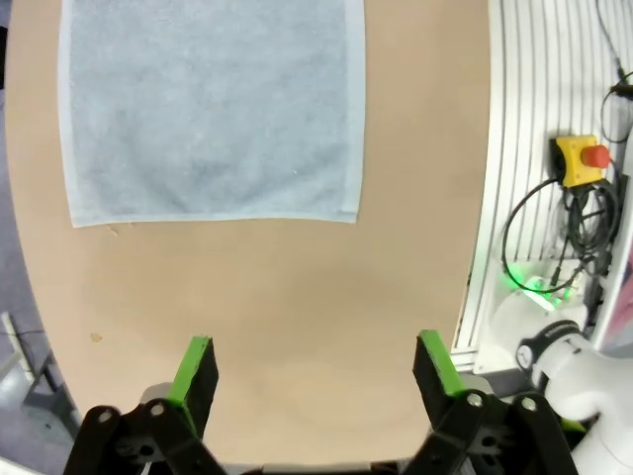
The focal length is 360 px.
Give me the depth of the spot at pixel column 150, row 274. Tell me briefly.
Looks like 40.1 centimeters.
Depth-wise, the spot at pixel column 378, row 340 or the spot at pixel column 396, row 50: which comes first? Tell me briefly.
Should be the spot at pixel column 396, row 50.
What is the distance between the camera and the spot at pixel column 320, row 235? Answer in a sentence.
It's about 39.4 centimeters away.
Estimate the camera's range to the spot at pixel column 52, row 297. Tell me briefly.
Around 40.6 centimeters.
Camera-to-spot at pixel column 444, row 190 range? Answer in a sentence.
That's 38.3 centimeters.
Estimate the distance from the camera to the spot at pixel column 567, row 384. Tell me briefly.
About 39.0 centimeters from the camera.
